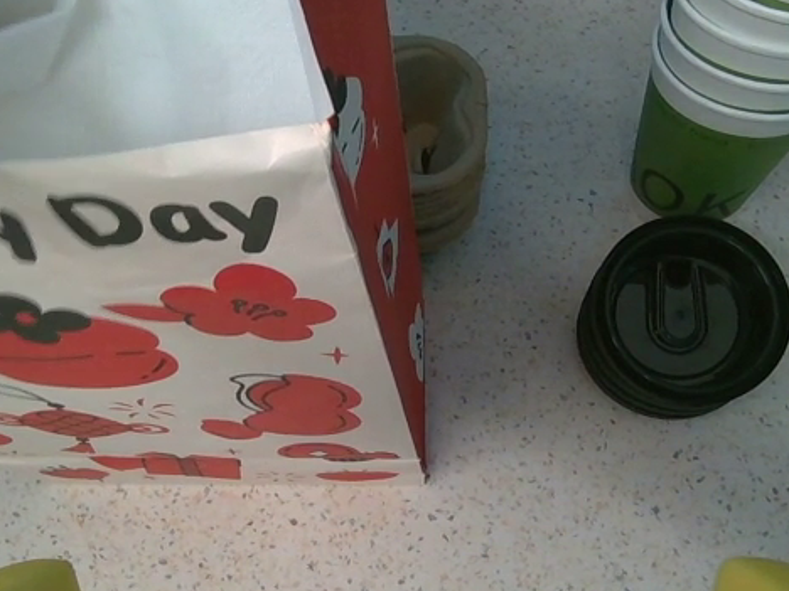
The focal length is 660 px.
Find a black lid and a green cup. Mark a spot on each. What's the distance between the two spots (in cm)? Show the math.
Black lid: pixel (687, 314), depth ≈ 31.9 cm
Green cup: pixel (705, 154), depth ≈ 31.5 cm
Gap across the image ≈ 7.7 cm
Depth gap = 31.9 - 31.5 = 0.4 cm
Total distance = √(gap across the image² + depth gap²) = √(7.7² + 0.4²) = 7.7 cm
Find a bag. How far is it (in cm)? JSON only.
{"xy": [166, 282], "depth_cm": 14.5}
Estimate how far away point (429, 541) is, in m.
0.330
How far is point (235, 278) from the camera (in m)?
0.144
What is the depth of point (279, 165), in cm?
10.8
